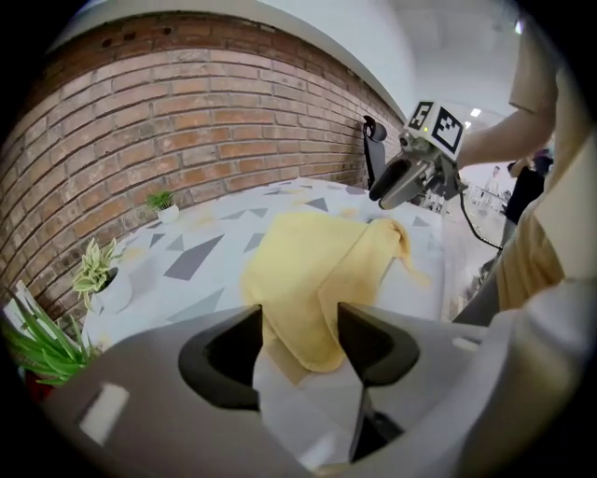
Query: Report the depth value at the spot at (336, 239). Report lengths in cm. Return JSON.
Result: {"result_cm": 23.1}
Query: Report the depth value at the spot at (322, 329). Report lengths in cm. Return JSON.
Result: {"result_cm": 11.4}
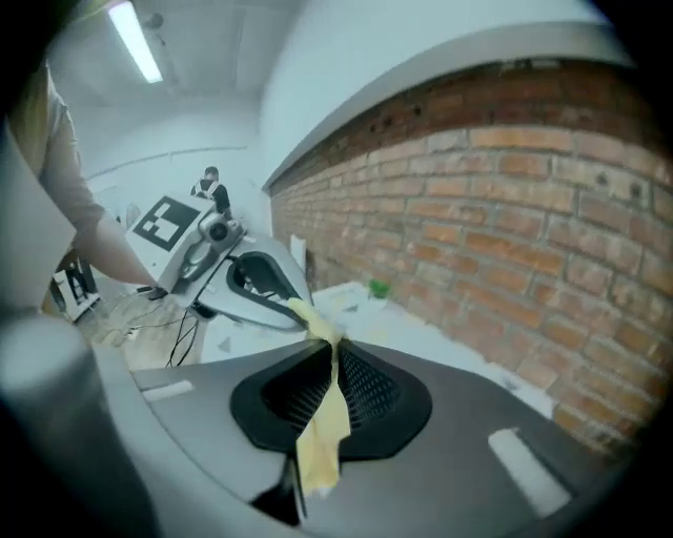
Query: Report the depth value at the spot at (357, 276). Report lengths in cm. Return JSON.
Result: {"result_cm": 72.0}
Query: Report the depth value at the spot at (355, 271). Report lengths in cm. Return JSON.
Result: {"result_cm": 71.8}
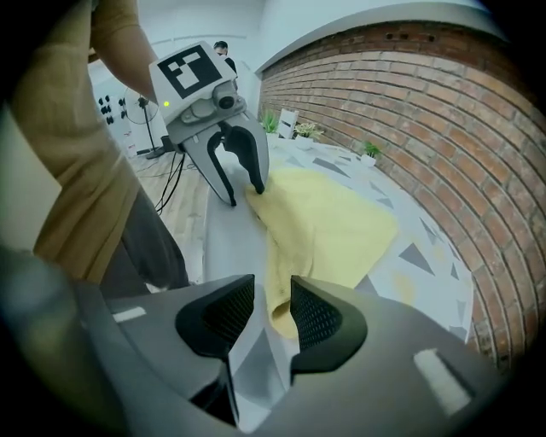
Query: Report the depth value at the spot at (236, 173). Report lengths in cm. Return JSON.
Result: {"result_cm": 23.7}
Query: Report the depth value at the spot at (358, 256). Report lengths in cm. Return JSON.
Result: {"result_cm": 14.3}
